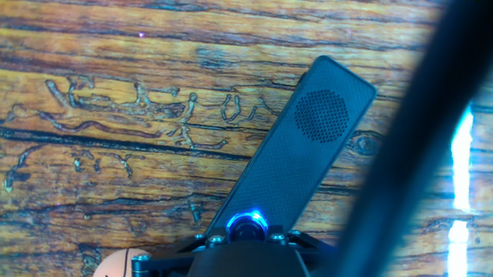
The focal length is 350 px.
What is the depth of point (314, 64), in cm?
28.6
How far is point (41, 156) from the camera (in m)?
0.318
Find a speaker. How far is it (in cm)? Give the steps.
Position in the image: (333, 96)
Endpoints: (263, 141), (322, 178)
Size in pixels = √((322 − 263)² + (178 − 141)²) = 70 px
Physical size ≈ 5.7 cm
Depth = focal length × physical size / size in pixels = 350 × 5.7 / 70 = 28.5 cm
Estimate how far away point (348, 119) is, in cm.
28.5
